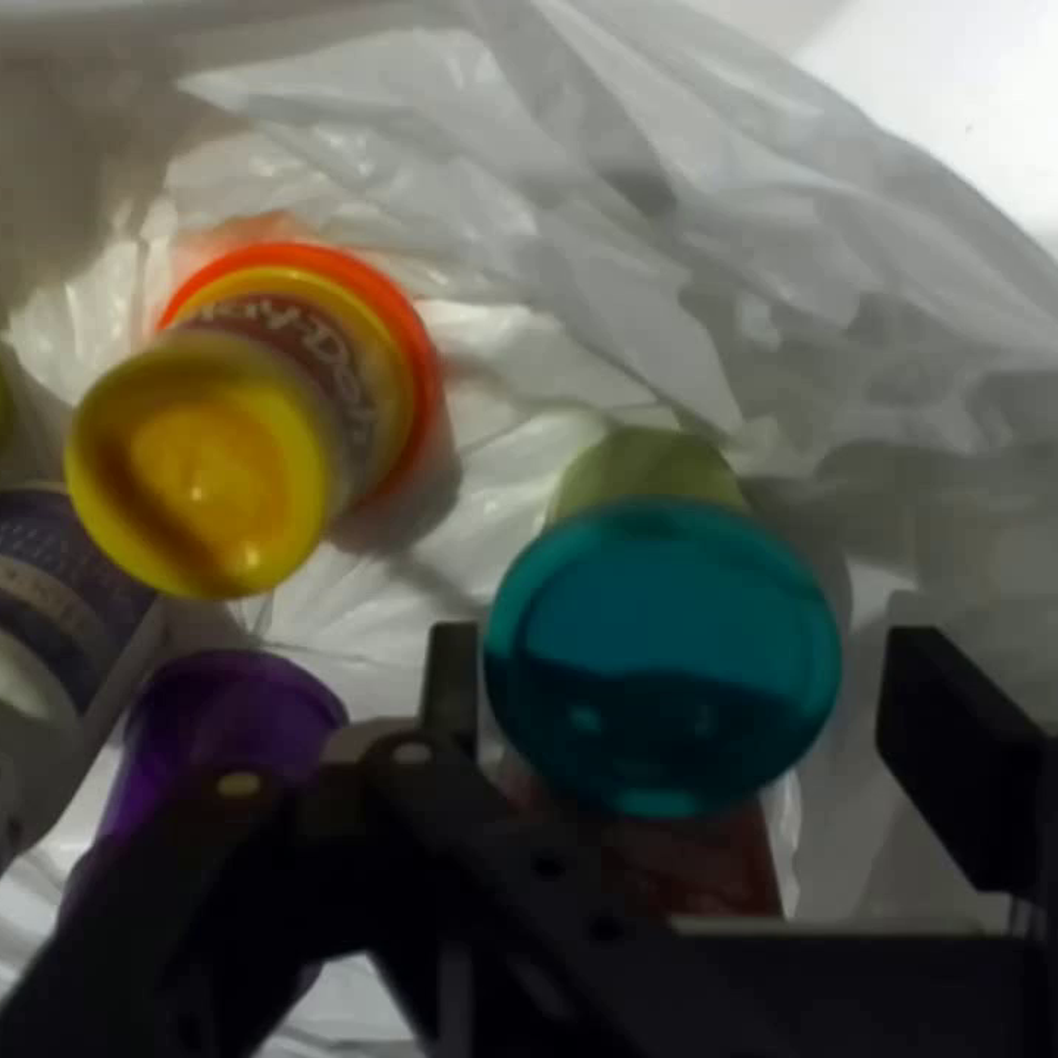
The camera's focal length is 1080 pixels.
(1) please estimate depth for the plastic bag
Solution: 132 millimeters
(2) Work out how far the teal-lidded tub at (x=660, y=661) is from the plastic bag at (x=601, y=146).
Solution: 69 millimeters
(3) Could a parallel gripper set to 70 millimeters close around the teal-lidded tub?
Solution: yes
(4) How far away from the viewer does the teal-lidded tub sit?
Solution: 150 millimeters
